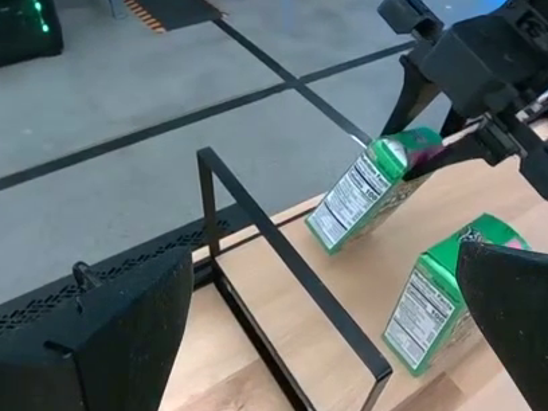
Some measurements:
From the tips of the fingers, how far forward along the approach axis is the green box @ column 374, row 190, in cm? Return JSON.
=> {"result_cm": 23.8}
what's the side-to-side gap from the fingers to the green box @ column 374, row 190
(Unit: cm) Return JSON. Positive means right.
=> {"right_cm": 6.3}
